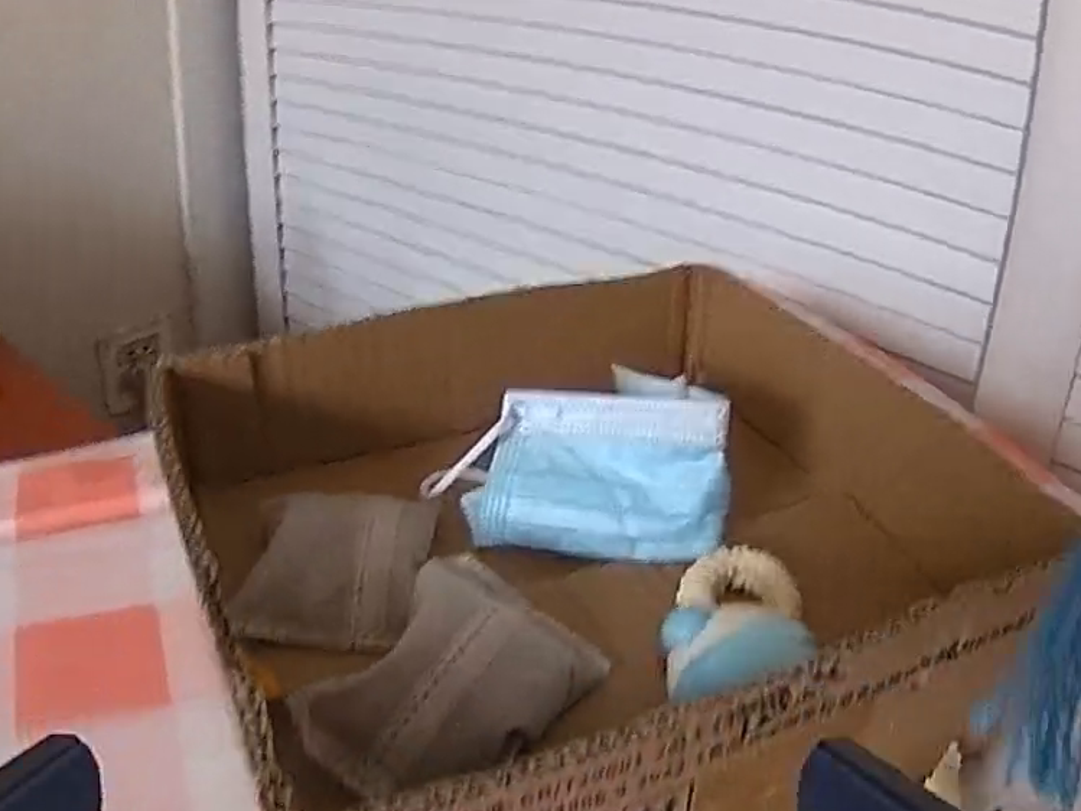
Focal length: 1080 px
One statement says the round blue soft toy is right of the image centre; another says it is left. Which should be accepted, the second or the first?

the first

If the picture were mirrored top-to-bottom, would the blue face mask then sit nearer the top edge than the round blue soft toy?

no

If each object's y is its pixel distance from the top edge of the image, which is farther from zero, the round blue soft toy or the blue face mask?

the round blue soft toy

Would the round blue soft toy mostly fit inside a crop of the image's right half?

yes

